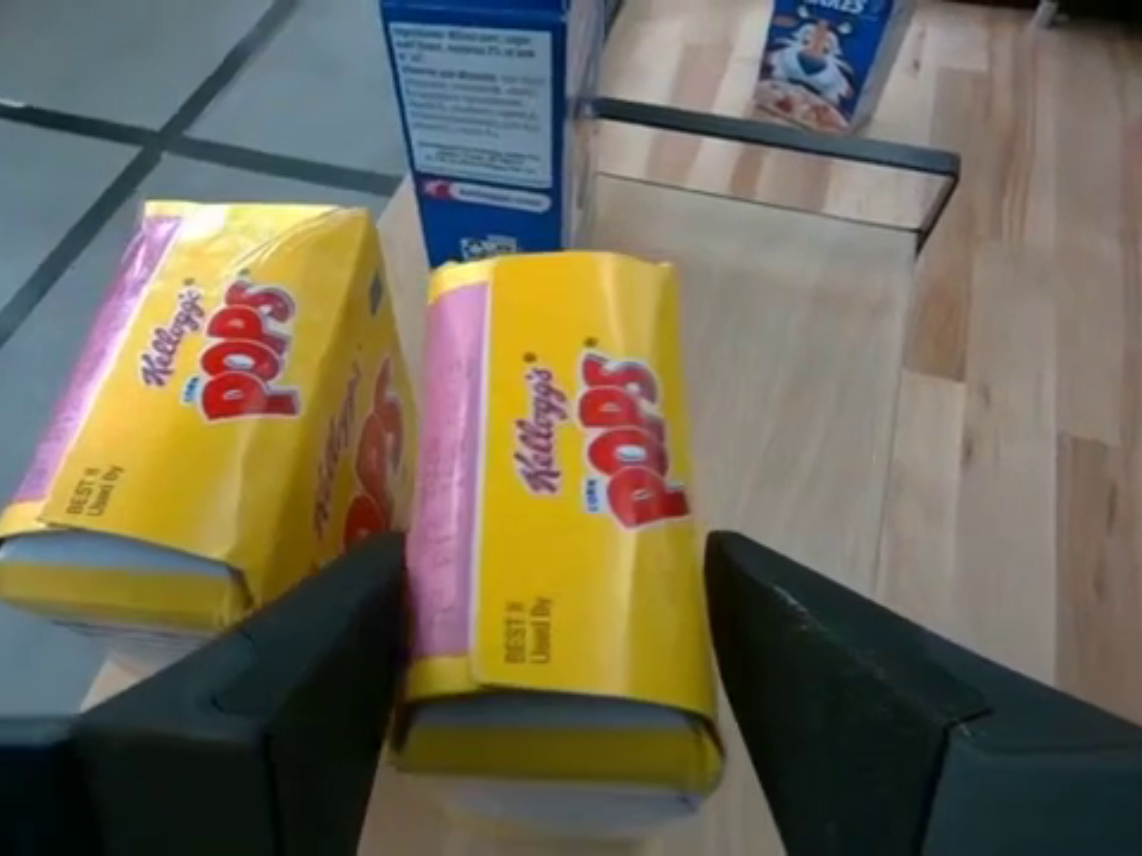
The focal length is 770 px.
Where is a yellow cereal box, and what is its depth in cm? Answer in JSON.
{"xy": [222, 464], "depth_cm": 10.3}
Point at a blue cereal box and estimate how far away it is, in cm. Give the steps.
Position in the image: (810, 46)
Edges: (766, 45), (890, 71)
Size in the image = √((890 - 766)² + (71 - 45)²) = 127 px
Real size ≈ 8.0 cm
Distance = focal length × real size / size in the image = 770 × 8.0 / 127 = 48.5 cm
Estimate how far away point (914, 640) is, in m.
0.07
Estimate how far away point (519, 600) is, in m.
0.09
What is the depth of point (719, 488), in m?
0.23
